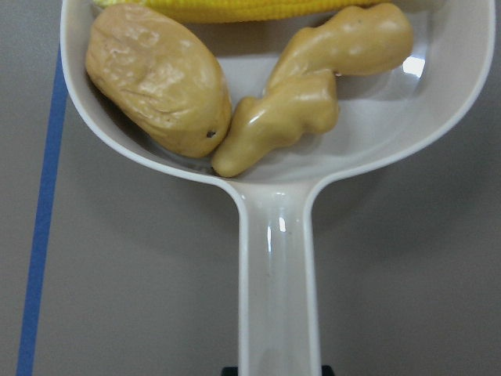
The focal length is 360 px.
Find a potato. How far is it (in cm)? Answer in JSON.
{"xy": [146, 62], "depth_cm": 16.7}
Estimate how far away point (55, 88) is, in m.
0.235
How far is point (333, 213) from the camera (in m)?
0.218
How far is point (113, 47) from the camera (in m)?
0.168
